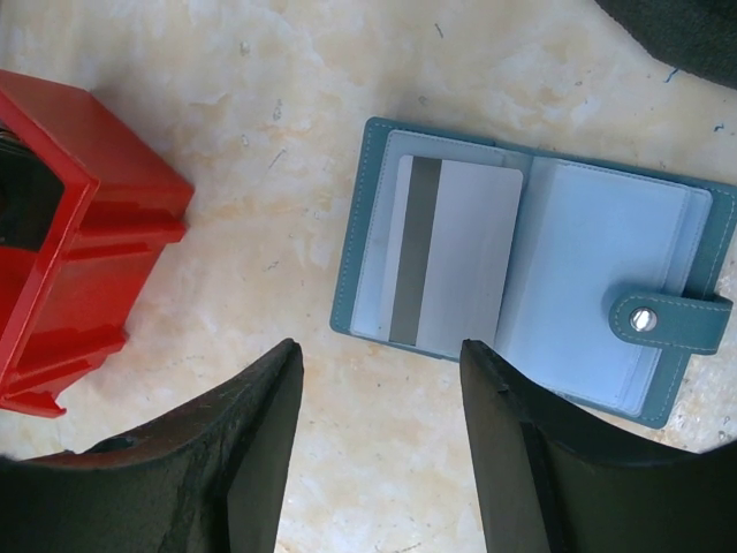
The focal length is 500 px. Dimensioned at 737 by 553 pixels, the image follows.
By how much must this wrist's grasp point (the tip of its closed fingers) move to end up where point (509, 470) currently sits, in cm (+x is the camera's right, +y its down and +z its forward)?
(2.2, 1.5, -5.8)

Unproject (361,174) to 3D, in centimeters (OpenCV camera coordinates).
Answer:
(-0.3, -4.7, 23.1)

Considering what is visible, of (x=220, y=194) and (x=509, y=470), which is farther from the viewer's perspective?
(x=220, y=194)

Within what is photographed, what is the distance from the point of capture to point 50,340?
268mm

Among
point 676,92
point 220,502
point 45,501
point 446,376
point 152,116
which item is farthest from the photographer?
point 152,116

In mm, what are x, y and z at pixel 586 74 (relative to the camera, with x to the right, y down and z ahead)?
(91, -84, 202)

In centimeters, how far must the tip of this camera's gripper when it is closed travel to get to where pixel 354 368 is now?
12.0

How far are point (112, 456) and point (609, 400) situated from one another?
0.641ft

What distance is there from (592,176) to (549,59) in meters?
0.06

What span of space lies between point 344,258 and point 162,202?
0.354 feet

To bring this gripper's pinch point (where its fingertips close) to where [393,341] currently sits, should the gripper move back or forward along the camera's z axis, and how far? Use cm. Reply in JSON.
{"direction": "forward", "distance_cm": 8.5}

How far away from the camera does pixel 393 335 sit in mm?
233

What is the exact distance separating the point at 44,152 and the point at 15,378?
11.4 cm

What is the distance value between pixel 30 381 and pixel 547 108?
0.951ft

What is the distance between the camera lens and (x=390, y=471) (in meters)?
0.27

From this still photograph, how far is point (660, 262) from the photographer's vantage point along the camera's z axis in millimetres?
191

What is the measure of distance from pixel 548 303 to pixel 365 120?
4.82 inches

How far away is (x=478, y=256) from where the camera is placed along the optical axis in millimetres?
218

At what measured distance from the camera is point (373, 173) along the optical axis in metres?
0.23

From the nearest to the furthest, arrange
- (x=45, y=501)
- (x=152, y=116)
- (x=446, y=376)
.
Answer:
1. (x=45, y=501)
2. (x=446, y=376)
3. (x=152, y=116)

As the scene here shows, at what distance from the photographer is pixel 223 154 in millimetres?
279

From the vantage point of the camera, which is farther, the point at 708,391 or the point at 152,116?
the point at 152,116

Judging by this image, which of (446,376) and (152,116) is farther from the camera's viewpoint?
(152,116)

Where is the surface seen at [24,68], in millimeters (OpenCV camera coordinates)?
(-220, -133, 330)

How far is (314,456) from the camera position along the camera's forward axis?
0.28 metres

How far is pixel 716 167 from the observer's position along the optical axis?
188 mm

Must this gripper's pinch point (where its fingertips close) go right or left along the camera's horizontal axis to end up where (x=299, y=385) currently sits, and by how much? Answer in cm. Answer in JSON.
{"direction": "left", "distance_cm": 2.5}
